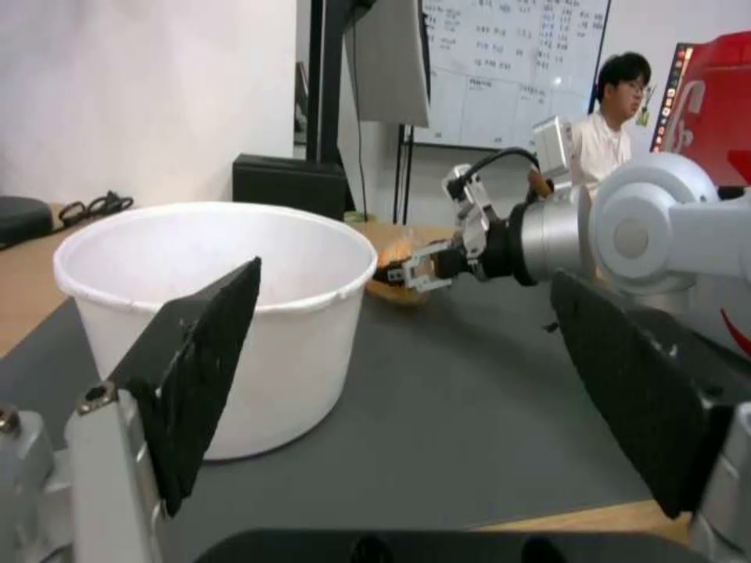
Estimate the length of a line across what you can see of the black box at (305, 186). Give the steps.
True span ≈ 20.5 cm
Opposite edges: (232, 173), (347, 194)
Span in pixels = √((347 − 232)² + (194 − 173)²) = 117 px
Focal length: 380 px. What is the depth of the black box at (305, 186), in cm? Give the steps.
Depth = focal length × true span ÷ span in pixels = 380 × 20.5 ÷ 117 = 66.6 cm
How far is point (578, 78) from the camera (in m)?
3.05
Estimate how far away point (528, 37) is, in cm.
287.0
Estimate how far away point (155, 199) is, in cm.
76.3
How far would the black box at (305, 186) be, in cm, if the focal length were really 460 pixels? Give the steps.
Depth = focal length × true span ÷ span in pixels = 460 × 20.5 ÷ 117 = 80.6 cm
